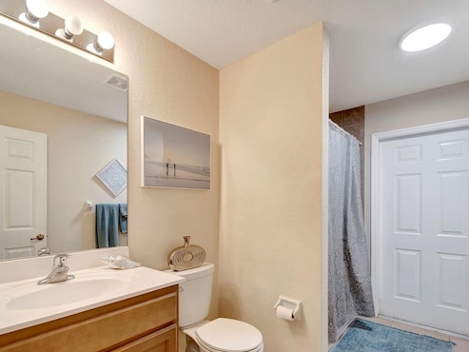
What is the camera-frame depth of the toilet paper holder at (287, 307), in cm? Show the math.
Opposite edges: (274, 308), (301, 308)
True span parallel to the image plane ≈ 18.3 cm
Span in pixels = 301 − 274 = 27 px
Focal length ≈ 260 px
Distance = focal length × true span ÷ span in pixels = 260 × 18.3 ÷ 27 = 176.2 cm
